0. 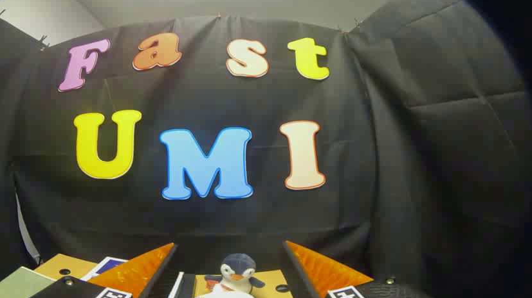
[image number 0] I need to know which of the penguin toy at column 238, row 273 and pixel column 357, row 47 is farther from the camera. pixel column 357, row 47
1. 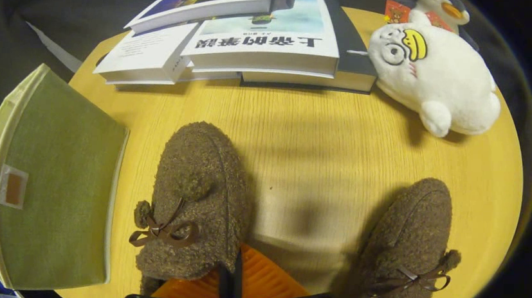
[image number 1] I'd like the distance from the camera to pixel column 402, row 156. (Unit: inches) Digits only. 8
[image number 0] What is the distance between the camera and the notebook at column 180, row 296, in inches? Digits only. 17
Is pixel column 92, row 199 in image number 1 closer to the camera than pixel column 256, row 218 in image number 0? Yes
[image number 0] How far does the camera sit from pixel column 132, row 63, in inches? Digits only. 30
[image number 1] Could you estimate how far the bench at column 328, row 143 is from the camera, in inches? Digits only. 9
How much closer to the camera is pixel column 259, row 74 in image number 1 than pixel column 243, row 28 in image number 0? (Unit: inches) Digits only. 26
